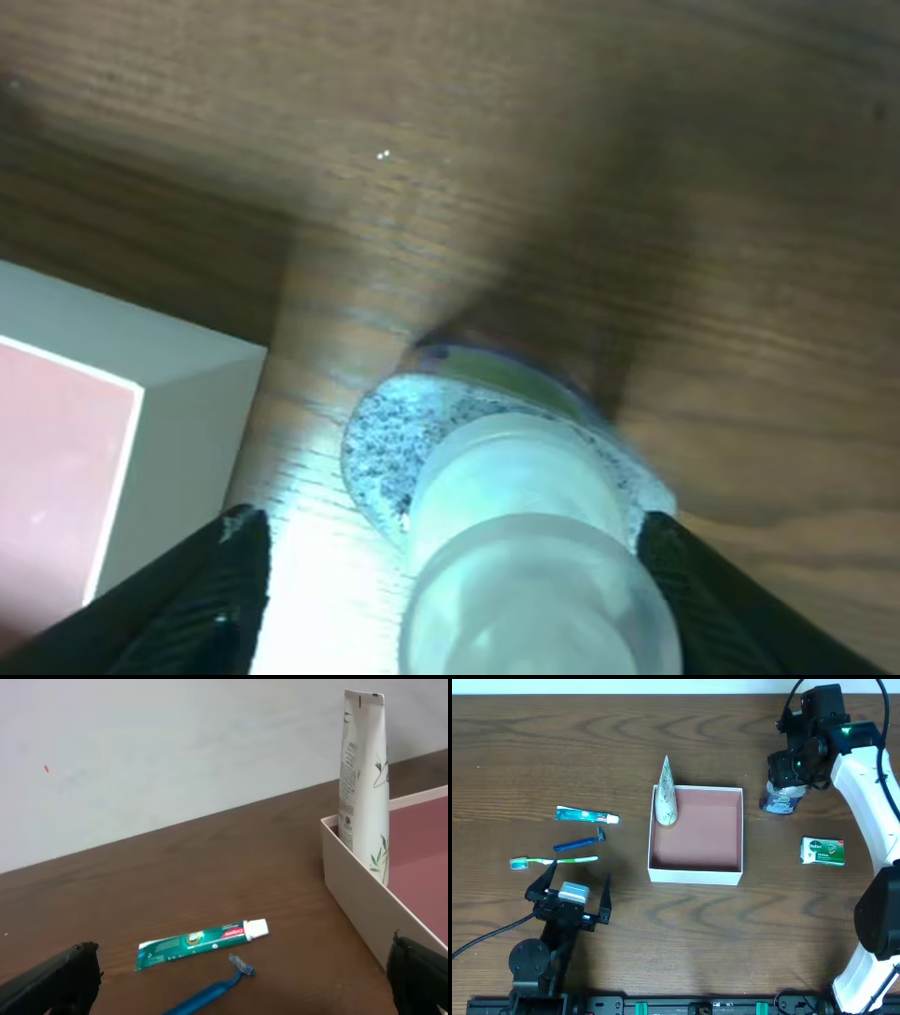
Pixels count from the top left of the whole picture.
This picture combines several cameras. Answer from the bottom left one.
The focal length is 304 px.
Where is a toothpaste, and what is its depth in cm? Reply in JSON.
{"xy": [202, 942], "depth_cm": 31.5}
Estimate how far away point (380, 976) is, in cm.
25.9
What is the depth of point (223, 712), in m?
0.533
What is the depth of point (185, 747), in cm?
54.9
